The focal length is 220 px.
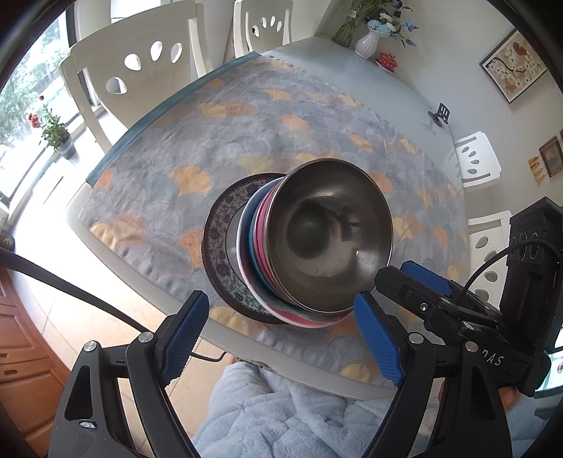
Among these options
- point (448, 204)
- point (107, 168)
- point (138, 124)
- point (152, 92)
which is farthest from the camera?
point (448, 204)

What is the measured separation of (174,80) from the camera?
0.385 m

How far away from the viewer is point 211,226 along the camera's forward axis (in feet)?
0.769

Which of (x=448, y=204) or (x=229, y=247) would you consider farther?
(x=448, y=204)

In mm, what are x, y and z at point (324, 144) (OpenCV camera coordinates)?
(81, -168, 370)

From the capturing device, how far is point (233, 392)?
0.355 m

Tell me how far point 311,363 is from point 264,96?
0.472 meters

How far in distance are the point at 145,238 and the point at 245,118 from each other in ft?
0.840

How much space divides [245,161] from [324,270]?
0.204m

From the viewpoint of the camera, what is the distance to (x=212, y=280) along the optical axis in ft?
0.699

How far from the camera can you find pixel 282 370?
0.234 metres

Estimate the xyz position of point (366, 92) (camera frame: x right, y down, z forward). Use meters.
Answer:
(0.275, -0.460, 0.542)

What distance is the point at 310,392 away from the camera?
9.73 inches

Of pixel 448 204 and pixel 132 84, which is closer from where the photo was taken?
pixel 132 84

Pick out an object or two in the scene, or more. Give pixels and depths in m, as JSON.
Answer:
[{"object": "patterned plate", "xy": [220, 243], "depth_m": 0.238}]

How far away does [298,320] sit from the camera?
0.513 feet

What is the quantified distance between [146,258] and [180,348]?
194 mm

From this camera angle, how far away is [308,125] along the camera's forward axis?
0.377 metres
